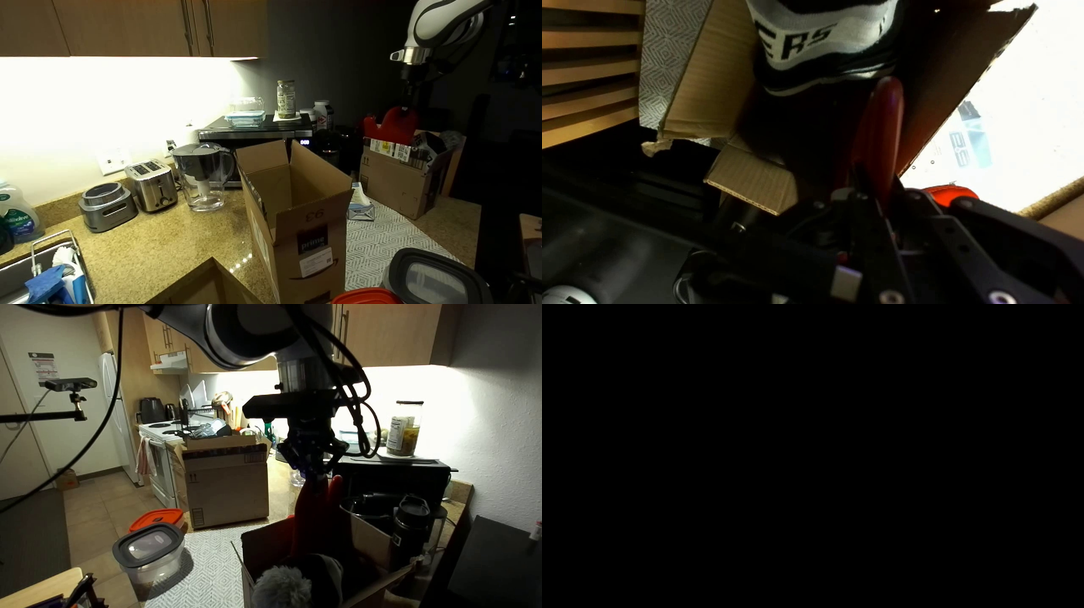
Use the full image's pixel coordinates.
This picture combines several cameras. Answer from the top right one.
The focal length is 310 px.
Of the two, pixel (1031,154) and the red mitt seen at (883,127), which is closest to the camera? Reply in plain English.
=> The red mitt seen at (883,127) sits closer.
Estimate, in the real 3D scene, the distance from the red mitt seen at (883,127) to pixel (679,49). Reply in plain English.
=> Looks like 65.5 cm.
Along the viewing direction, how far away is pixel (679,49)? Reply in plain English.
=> It's roughly 67.4 cm from the lens.
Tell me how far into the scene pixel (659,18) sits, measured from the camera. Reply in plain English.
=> Looks like 64.8 cm.
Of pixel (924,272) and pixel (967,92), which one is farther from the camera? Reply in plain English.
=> pixel (967,92)
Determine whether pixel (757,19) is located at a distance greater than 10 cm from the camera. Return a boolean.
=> True
